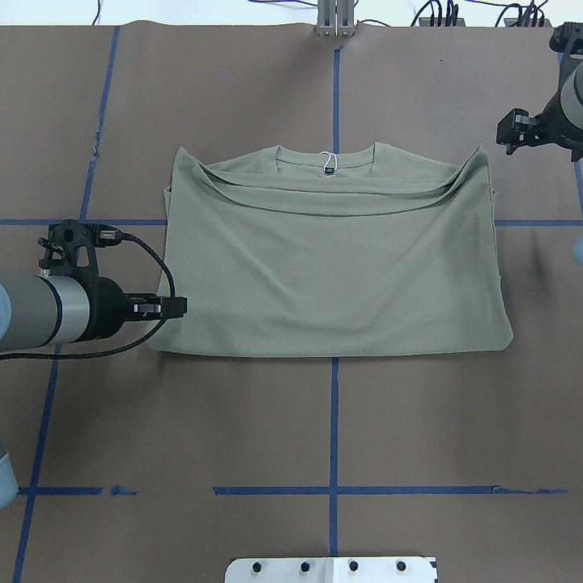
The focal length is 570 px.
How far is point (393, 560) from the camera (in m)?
0.71
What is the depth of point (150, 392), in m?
0.80
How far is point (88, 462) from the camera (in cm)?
76.5
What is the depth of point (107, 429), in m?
0.78
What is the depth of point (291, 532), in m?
0.74
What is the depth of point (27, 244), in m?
0.88
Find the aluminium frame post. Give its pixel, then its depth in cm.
(335, 18), 99.1 cm
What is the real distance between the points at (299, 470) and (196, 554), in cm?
16.5
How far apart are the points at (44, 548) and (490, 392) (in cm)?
62.6
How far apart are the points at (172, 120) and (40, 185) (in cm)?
23.9
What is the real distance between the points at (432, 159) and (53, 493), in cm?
74.3
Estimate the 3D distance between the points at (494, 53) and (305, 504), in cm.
83.0
